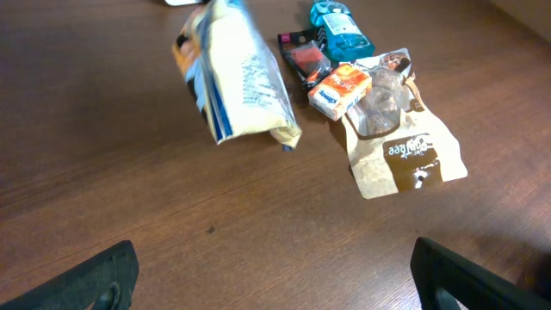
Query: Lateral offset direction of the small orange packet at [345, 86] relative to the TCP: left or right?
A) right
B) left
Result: A
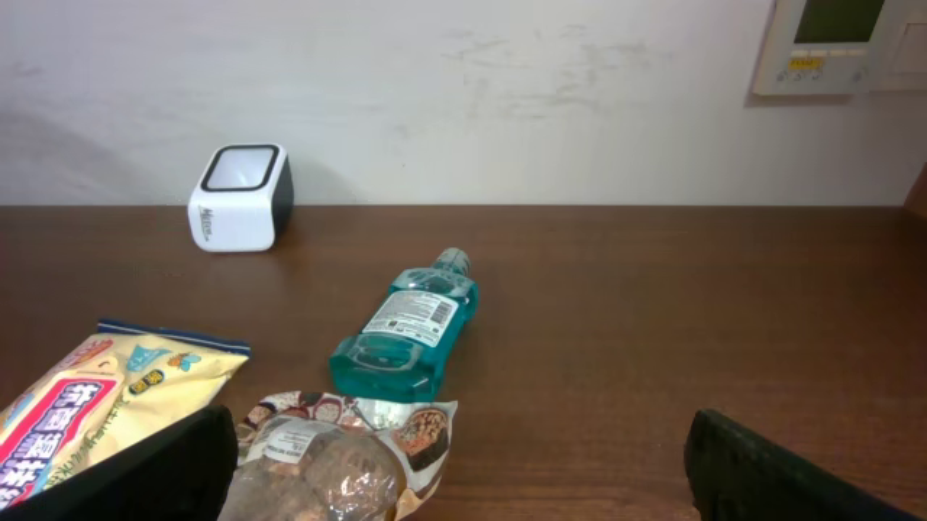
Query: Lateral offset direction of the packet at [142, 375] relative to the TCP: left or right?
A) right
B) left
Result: B
